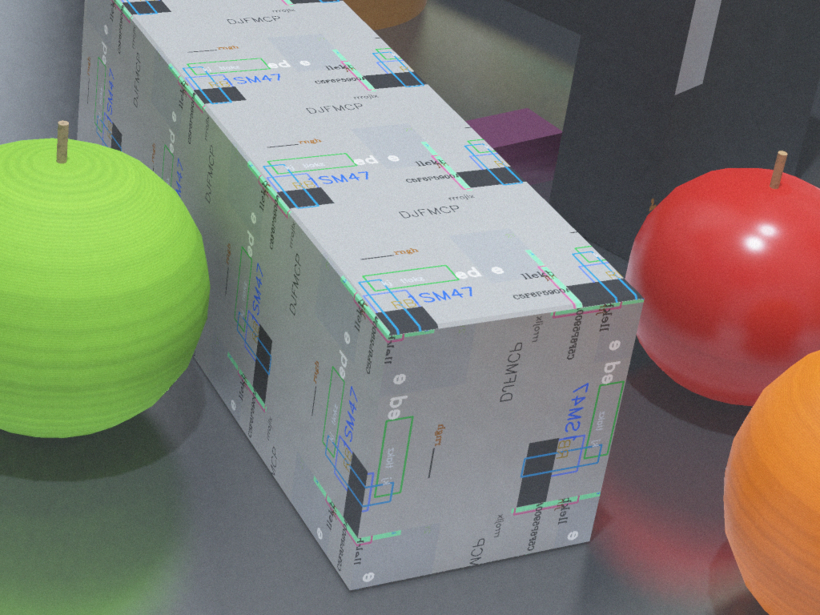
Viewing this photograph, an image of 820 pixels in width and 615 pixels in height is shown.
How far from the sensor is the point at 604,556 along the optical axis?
49.8 centimetres

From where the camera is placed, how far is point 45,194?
18.69 inches

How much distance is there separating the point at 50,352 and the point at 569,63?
329mm

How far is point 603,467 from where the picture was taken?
19.26 inches

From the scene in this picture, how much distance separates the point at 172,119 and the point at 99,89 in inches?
2.35

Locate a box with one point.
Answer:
(371, 283)

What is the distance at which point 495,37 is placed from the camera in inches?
29.95

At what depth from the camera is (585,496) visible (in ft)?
1.614

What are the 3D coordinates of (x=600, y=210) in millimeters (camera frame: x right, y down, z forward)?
(58, -30, 627)

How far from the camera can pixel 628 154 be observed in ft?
2.012

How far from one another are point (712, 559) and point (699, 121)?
16.3 centimetres

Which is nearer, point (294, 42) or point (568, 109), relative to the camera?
point (294, 42)

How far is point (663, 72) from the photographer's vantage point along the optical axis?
595 millimetres

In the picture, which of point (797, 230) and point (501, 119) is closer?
point (797, 230)

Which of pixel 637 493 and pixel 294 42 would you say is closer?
pixel 637 493

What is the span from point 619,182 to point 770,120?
0.212 ft

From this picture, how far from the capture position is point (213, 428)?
0.522m

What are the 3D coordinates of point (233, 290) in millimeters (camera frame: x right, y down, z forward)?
(-45, -4, 515)
